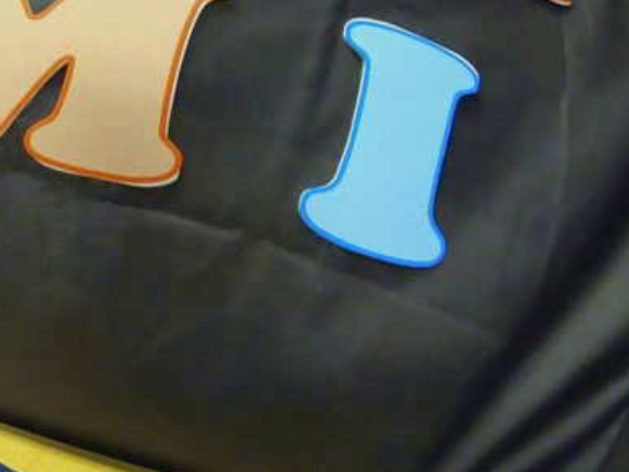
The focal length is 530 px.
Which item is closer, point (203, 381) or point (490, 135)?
point (203, 381)

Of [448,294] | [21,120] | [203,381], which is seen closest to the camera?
[21,120]

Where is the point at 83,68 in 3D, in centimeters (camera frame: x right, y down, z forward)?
(-20.3, -20.1, 45.9)

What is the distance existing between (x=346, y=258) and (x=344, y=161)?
0.11m

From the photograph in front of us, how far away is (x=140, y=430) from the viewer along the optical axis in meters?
0.50

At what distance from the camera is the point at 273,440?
1.734 feet

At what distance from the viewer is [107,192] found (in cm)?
47.9

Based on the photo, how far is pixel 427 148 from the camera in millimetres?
555

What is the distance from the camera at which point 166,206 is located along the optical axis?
49.2cm

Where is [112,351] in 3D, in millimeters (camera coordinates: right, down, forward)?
(-206, 132, 488)

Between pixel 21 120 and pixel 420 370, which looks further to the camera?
pixel 420 370

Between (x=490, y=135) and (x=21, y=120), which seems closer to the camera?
(x=21, y=120)

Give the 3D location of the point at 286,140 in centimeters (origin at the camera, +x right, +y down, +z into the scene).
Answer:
(-2.2, -10.9, 51.8)

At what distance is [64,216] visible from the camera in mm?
471

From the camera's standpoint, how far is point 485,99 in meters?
0.58

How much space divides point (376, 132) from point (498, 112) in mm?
171

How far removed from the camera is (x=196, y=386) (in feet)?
1.67

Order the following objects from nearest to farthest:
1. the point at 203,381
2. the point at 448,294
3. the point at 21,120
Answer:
the point at 21,120 → the point at 203,381 → the point at 448,294

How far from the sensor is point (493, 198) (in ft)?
1.89

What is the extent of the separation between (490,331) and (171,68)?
1.502 ft

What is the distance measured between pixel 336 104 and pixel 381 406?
0.36 m

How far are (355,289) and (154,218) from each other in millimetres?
217

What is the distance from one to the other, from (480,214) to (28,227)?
481 mm
